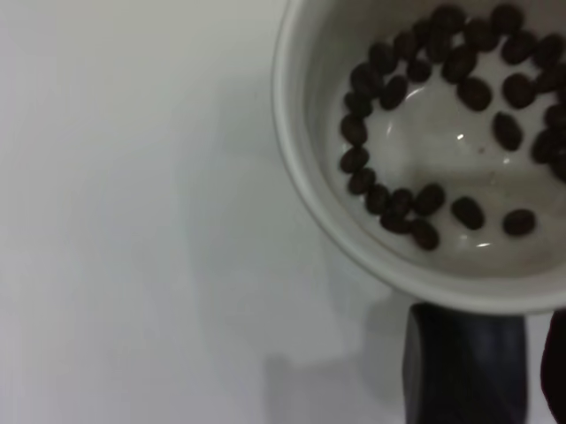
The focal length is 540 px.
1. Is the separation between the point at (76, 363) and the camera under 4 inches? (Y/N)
N
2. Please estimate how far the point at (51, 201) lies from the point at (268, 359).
4.5 inches
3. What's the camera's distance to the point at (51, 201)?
9.2 inches
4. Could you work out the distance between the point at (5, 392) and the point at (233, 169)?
5.5 inches
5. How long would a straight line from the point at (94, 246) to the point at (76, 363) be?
2.0 inches
